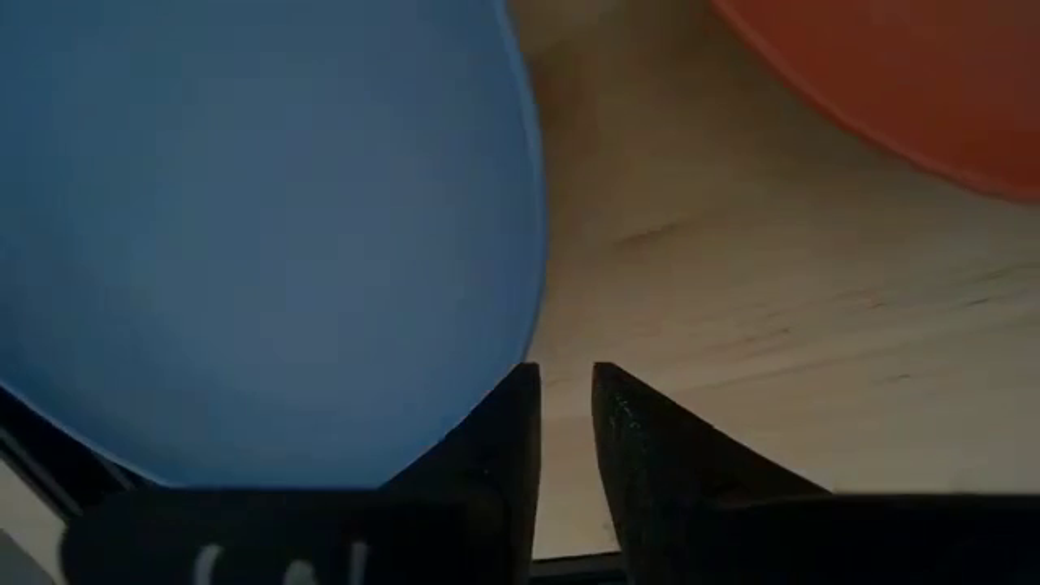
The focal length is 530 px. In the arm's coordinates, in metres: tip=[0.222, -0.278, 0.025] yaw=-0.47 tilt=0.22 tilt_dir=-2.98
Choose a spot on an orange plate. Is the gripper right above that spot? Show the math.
Orange plate: pixel (918, 67)
Spot straight below the gripper: (588, 295)
Gap right in the image ≈ 0.061 m
Gap up in the image ≈ 0.060 m
Image right, in the arm's axes = (cos(yaw), sin(yaw)) = (cos(-0.47), sin(-0.47)) = (0.892, -0.453)
Image up, in the arm's axes = (-sin(yaw), cos(yaw)) = (0.453, 0.892)
Move = gap right * image right + gap up * image up = 0.061 * (0.892, -0.453) + 0.060 * (0.453, 0.892) = (0.082, 0.026) m
New position = tip + move = (0.222, -0.278) + (0.082, 0.026) = (0.304, -0.252) m
Distance to move = sqrt(0.082^2 + 0.026^2) = 0.086 m
Lined up (within 0.02 m)? 0.086 >= 0.02, so no
